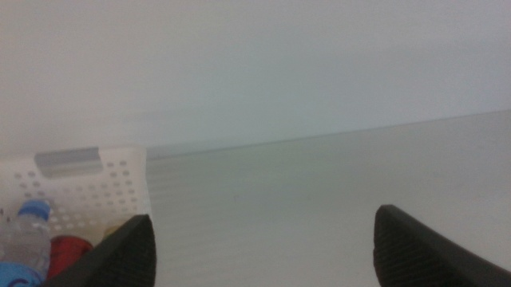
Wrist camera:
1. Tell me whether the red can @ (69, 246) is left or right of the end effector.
left
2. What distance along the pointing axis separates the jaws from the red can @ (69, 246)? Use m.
0.256 m
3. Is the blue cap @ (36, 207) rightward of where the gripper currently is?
no
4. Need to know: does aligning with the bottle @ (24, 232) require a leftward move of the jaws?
yes
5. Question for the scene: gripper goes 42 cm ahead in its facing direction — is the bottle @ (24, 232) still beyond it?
no
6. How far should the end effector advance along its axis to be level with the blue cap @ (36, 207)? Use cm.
27.9 cm
